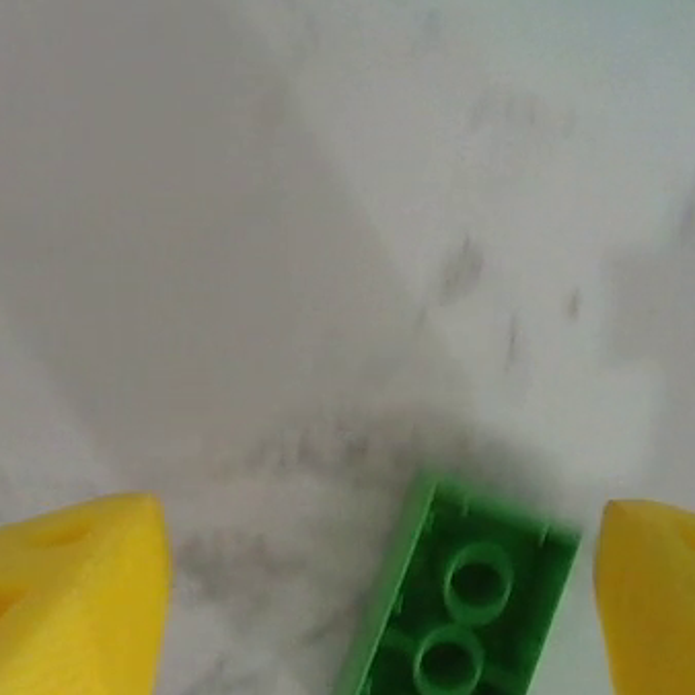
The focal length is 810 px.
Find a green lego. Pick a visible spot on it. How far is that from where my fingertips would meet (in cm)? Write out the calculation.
Where the fingertips would meet: at (383, 539), depth ≈ 9.5 cm
Green lego: at (434, 677), depth ≈ 15.2 cm
Forward = object depth − fingertip depth = 15.2 − 9.5 = 5.7 cm
Right of the fingertips ≈ 1.0 cm
Down from the fingertips ≈ 4.4 cm
Distance = √(forward² + right² + down²) = √(5.7² + 1.0² + 4.4²) = 7.3 cm
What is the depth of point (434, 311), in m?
0.177
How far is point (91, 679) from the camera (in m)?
0.073
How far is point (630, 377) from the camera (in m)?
0.180
